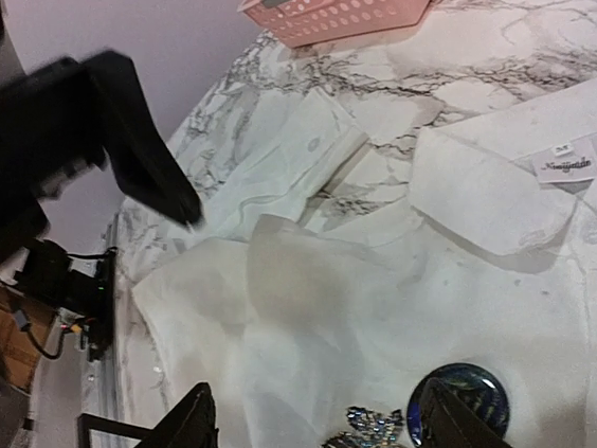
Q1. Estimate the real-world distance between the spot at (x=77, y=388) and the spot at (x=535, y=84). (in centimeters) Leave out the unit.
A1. 64.7

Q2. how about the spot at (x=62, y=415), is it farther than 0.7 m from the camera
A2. Nope

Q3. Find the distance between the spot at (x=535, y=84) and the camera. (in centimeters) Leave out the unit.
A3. 16.6

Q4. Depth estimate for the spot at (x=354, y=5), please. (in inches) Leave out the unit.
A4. 10.7

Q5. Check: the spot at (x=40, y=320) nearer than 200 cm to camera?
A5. Yep

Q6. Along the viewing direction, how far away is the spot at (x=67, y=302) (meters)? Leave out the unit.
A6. 0.438

